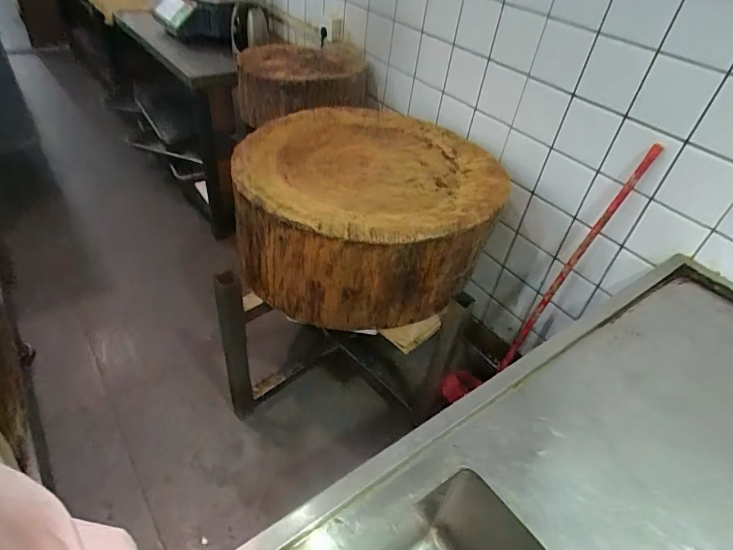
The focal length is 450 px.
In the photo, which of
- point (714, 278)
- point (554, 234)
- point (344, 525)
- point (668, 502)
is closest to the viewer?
point (344, 525)

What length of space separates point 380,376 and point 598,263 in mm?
838

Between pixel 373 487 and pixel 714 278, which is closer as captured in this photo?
pixel 373 487

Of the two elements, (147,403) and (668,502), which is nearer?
(668,502)

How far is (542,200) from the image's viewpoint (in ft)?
4.616

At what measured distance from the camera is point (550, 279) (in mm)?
1482

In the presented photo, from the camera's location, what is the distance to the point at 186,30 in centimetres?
233.0

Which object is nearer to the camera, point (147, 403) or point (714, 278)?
point (714, 278)

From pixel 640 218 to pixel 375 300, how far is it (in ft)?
2.422

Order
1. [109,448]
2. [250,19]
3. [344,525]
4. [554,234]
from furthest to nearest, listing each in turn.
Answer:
[250,19] → [109,448] → [554,234] → [344,525]

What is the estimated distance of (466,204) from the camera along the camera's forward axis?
3.779ft

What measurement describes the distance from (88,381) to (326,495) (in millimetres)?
1514

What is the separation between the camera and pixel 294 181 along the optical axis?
1.171 meters

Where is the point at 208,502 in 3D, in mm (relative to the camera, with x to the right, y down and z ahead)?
(-483, 693, 1372)

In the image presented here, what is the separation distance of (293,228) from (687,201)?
3.226 feet

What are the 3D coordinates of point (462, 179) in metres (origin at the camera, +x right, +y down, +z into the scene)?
(0.278, -0.278, 1.302)

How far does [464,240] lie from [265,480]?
963 mm

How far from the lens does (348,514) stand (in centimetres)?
61.9

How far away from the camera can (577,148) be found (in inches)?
49.00

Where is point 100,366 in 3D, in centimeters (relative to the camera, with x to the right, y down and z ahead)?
(-103.5, 35.4, 174.7)

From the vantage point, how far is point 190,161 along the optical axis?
8.299ft

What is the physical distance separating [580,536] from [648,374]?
1.208 feet

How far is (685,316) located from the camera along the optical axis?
3.141 ft
